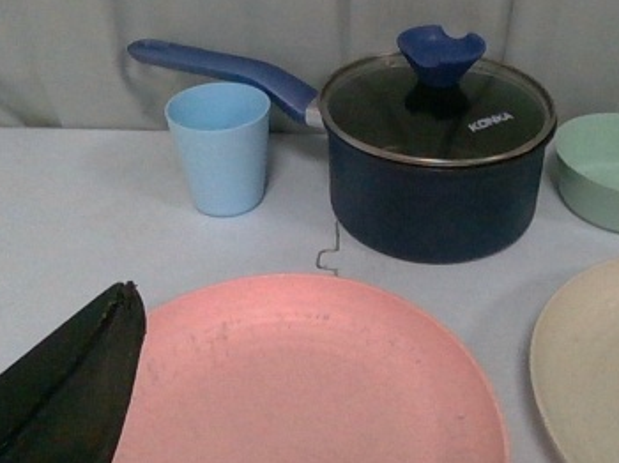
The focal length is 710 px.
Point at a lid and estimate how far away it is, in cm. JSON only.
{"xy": [496, 113], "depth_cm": 49.2}
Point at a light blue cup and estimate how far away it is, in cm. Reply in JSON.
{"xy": [229, 158], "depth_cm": 51.1}
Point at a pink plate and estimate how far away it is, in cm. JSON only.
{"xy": [310, 414], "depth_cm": 38.4}
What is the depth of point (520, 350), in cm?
43.3
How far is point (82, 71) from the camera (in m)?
0.606
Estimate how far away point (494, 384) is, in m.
0.410
